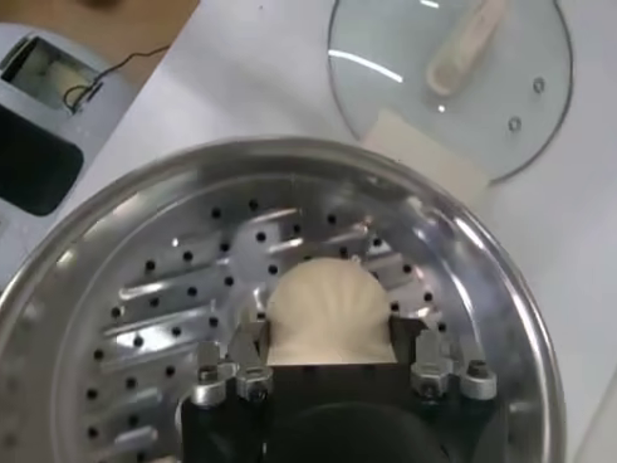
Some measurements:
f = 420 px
The spot at pixel (210,439) appears at a camera distance of 130 mm.
From the look of it, the spot at pixel (146,43) is 1174 mm from the camera.
The camera sees the spot at pixel (190,83) at a depth of 433 mm.
Between the spot at pixel (47,199) and the spot at pixel (195,313), the one lying at greater depth is the spot at pixel (47,199).
